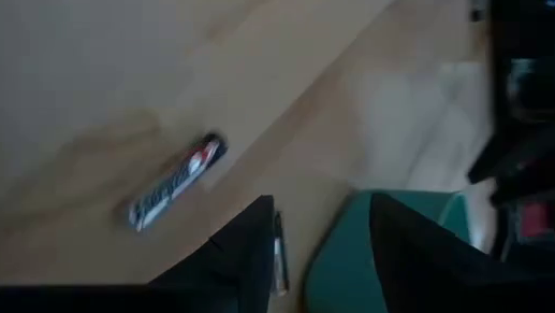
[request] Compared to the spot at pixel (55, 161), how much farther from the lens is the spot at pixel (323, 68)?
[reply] 8.7 cm
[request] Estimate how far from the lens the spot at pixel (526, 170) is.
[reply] 26.9 cm
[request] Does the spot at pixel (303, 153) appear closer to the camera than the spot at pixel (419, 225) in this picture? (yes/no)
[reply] no
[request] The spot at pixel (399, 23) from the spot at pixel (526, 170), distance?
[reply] 15.3 cm
